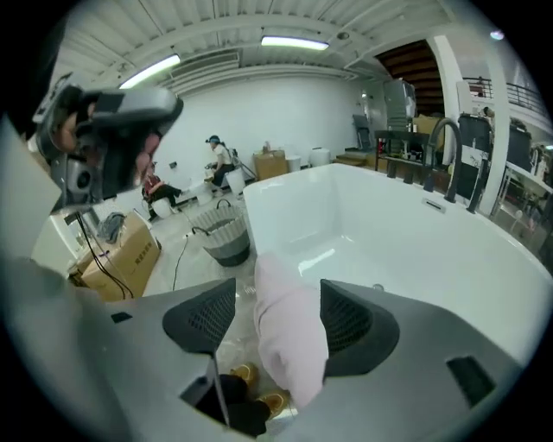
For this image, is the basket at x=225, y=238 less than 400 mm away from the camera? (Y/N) N
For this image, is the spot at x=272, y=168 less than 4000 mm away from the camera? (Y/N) Y
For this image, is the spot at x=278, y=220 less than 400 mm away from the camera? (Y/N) N
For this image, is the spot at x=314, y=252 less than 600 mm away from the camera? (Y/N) N
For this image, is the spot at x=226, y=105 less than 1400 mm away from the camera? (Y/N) N
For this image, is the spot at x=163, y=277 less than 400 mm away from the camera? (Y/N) N
